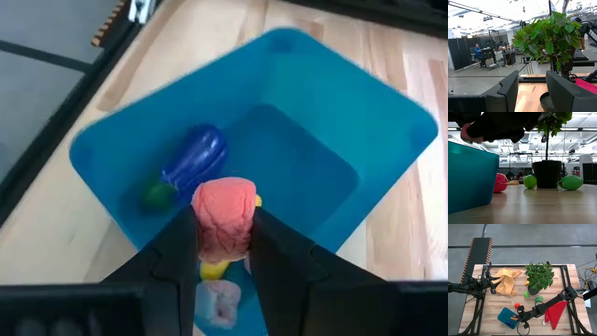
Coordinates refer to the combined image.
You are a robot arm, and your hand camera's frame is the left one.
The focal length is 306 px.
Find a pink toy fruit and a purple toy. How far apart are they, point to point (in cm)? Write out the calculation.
Pink toy fruit: pixel (224, 217), depth: about 10.0 cm
Purple toy: pixel (194, 156), depth: about 19.7 cm
Gap across the image: about 2.6 cm
Depth gap = 19.7 - 10.0 = 9.7 cm
Distance = sqrt(gap across the image^2 + depth gap^2) = sqrt(2.6^2 + 9.7^2) = 10.0 cm
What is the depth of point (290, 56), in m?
0.23
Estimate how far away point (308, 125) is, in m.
0.25
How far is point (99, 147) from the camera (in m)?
0.17
